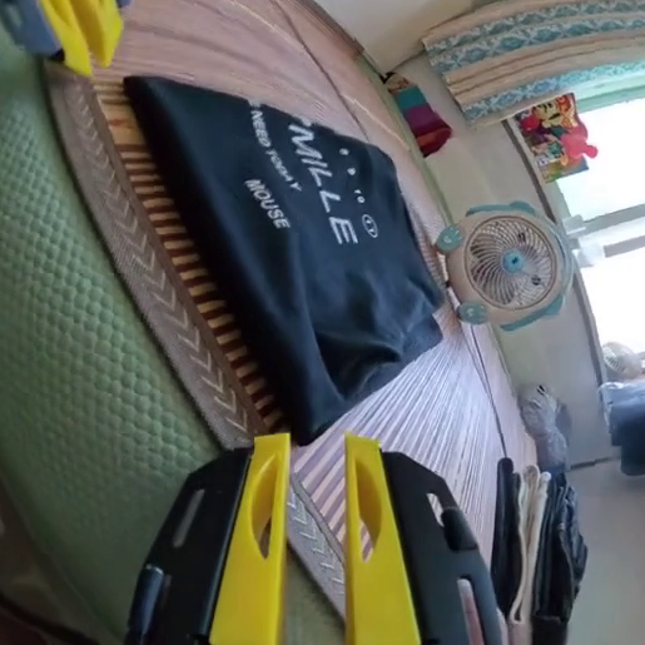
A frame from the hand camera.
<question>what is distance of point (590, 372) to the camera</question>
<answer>230.0 cm</answer>
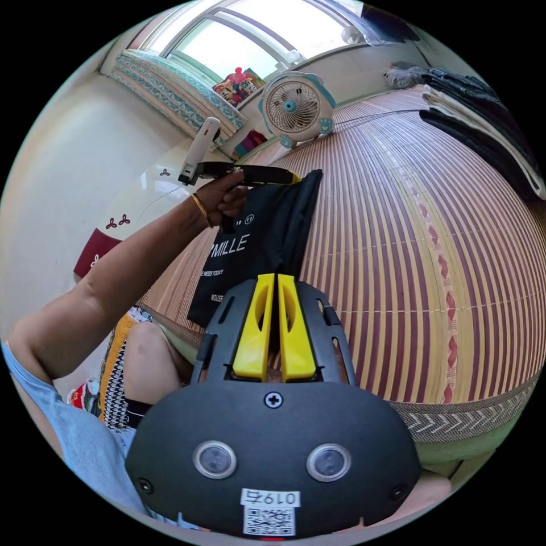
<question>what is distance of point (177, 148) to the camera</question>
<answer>173.8 cm</answer>
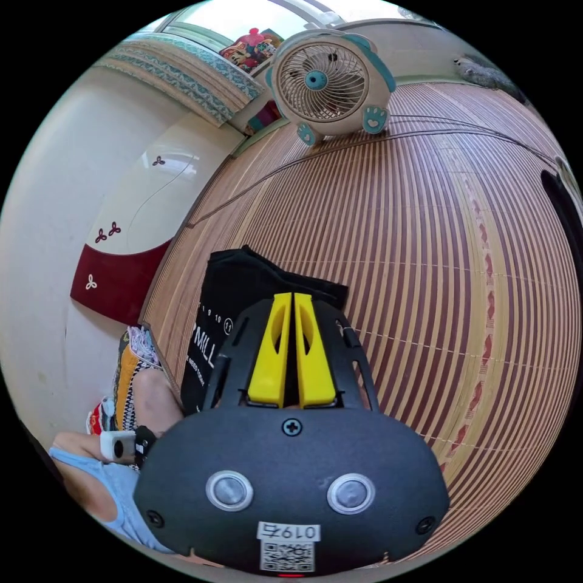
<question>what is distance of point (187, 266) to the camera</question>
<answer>102.5 cm</answer>
